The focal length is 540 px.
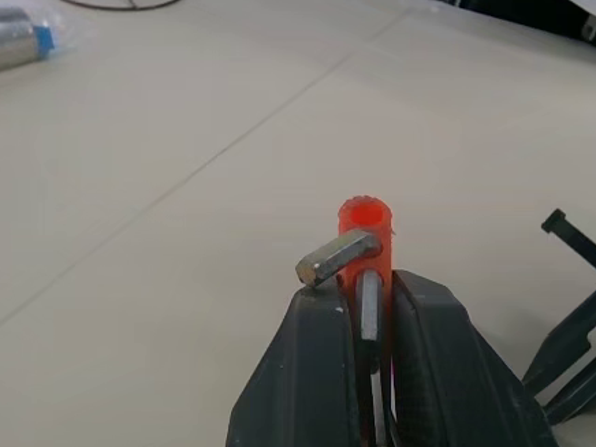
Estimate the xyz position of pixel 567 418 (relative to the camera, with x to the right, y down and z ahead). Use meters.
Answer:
(0.126, 0.091, 0.241)

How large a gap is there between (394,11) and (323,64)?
0.734ft

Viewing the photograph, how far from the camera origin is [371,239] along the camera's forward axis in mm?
92

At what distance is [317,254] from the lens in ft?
0.284

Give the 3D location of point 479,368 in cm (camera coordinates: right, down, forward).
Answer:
(2.3, 1.8, 6.7)

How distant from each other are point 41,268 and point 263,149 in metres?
0.182

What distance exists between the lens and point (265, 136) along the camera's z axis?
0.432m

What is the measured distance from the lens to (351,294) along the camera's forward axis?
8.8 cm

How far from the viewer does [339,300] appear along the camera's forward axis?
8.0cm

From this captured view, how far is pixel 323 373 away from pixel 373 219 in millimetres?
39

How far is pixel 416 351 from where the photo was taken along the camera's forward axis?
0.071 meters

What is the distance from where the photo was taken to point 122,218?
13.57 inches

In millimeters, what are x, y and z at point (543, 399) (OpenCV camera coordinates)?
(119, 85, 252)

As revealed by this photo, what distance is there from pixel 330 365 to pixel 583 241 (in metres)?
0.198

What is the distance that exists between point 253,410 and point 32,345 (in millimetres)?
240

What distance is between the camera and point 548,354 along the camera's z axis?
230 millimetres

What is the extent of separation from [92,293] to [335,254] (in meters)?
0.242

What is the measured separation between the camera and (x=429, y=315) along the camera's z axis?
0.075 meters
